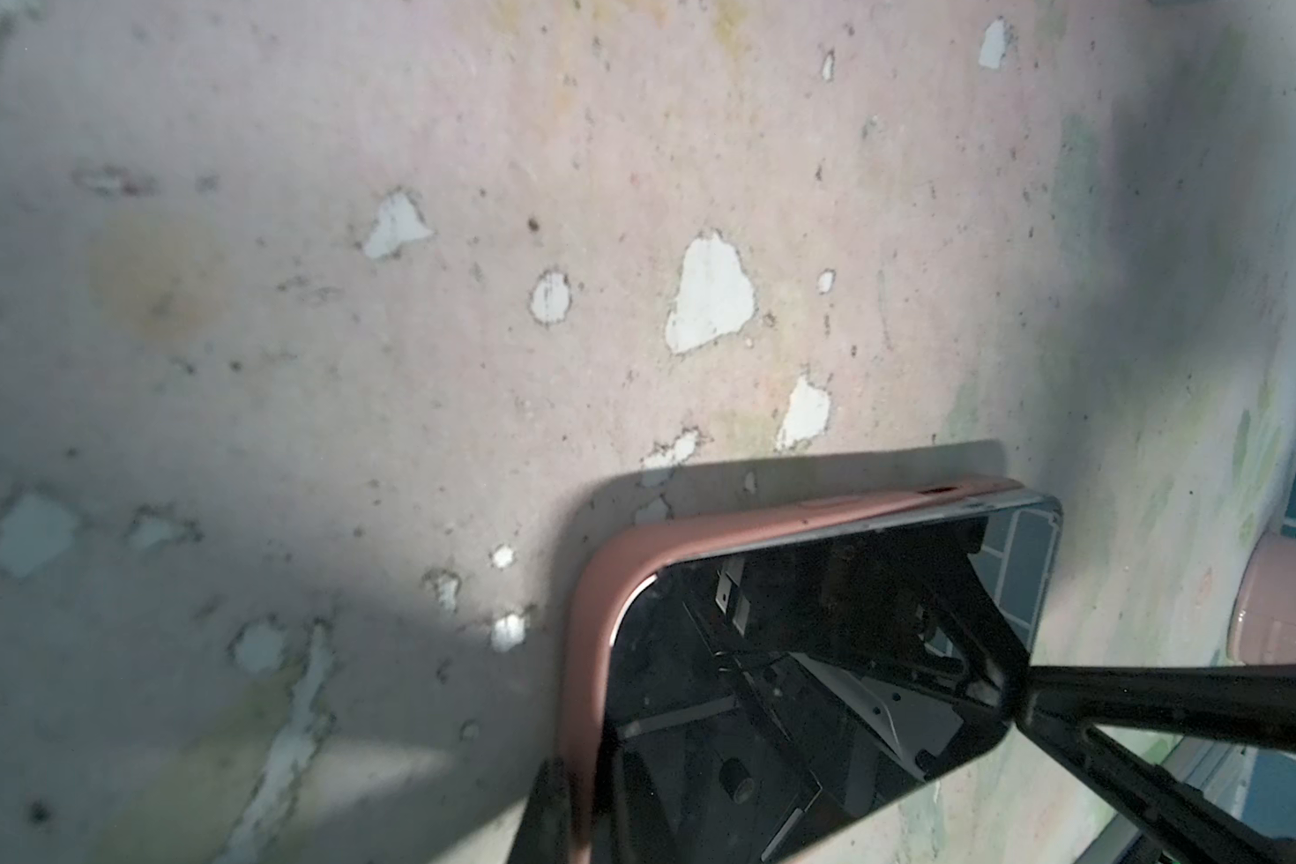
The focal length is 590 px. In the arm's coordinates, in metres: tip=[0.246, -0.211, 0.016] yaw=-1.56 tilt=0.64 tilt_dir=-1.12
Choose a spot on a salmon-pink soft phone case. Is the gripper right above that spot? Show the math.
Salmon-pink soft phone case: pixel (595, 584)
Spot straight below the gripper: (556, 752)
Gap right in the image ≈ 0.004 m
Gap up in the image ≈ 0.029 m
Image right, in the arm's axes = (cos(yaw), sin(yaw)) = (cos(-1.56), sin(-1.56)) = (0.011, -1.000)
Image up, in the arm's axes = (-sin(yaw), cos(yaw)) = (1.000, 0.011)
Move = gap right × image right + gap up × image up = 0.004 × (0.011, -1.000) + 0.029 × (1.000, 0.011) = (0.029, -0.004) m
Goal = tip + move = (0.246, -0.211) + (0.029, -0.004) = (0.275, -0.215) m
Distance to move = √(0.029² + (-0.004)²) = 0.029 m
Lined up (within 0.02 m)? 0.029 ≥ 0.02, so no
